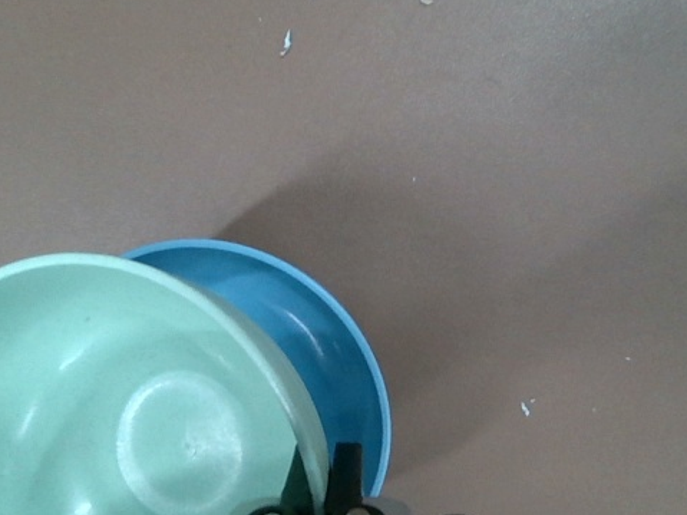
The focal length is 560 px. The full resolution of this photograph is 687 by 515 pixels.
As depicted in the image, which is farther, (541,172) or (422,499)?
(422,499)

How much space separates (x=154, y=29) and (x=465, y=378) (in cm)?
19.7

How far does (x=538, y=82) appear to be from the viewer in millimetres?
218

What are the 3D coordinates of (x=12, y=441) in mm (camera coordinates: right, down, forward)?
(-110, 61, 185)

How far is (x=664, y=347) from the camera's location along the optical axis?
0.22 meters

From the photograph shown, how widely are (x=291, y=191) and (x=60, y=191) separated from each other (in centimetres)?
10.4

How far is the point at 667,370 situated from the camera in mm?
223

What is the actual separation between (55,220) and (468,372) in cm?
19.4

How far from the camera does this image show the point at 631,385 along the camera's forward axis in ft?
0.74

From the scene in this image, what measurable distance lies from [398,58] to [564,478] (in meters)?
0.19

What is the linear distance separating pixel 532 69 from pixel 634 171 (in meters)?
0.06

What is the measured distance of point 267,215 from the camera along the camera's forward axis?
238mm

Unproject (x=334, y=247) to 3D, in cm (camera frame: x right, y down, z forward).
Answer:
(-0.3, -0.4, 23.6)

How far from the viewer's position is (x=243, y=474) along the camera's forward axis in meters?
0.20

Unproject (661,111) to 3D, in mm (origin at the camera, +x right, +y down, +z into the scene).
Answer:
(125, -58, 213)

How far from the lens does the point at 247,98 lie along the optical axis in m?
0.23

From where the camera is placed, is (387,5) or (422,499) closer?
(387,5)

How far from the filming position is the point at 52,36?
242 mm

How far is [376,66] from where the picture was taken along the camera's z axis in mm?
226

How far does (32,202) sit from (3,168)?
0.78 inches
